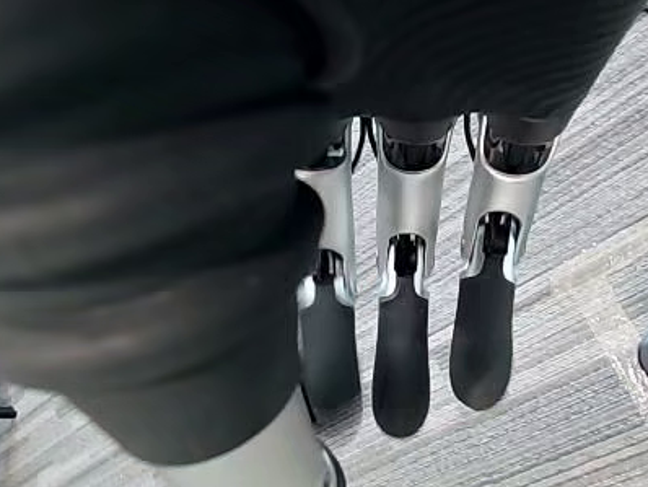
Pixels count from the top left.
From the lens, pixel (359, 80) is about 64 millimetres away.
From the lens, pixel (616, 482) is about 485 millimetres away.
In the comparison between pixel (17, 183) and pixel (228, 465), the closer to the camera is pixel (17, 183).
